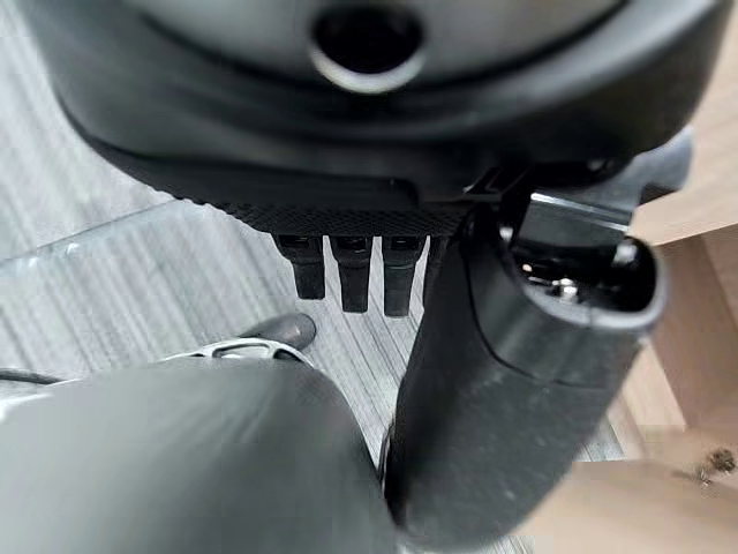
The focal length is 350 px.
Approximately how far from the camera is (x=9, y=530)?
0.06m

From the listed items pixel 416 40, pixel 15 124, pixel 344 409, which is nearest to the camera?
pixel 416 40

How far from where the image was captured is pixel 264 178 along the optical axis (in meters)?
0.06

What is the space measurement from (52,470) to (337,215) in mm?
83

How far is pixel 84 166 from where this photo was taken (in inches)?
20.48

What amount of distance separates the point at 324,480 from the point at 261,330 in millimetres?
488

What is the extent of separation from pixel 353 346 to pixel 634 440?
544mm

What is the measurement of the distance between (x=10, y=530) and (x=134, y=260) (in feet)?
1.86

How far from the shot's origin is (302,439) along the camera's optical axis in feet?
0.31

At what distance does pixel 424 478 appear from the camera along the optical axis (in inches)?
3.03

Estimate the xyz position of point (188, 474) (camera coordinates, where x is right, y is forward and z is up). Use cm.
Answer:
(-4.4, 7.8, -4.1)

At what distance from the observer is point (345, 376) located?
1.923 feet

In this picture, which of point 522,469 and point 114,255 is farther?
point 114,255

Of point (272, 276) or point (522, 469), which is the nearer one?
point (522, 469)

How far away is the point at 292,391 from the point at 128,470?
43mm

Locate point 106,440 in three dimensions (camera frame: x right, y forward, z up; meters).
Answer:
(-0.067, 0.083, -0.036)

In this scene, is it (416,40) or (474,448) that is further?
(474,448)

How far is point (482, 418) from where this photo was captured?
0.06 meters

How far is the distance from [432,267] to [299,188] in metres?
0.07

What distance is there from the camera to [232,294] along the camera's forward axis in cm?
55.4

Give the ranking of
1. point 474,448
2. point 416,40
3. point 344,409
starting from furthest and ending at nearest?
point 344,409 > point 474,448 > point 416,40

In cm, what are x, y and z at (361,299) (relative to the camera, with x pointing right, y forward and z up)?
(-1.2, 18.1, -0.4)

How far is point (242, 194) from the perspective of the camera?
2.74 inches
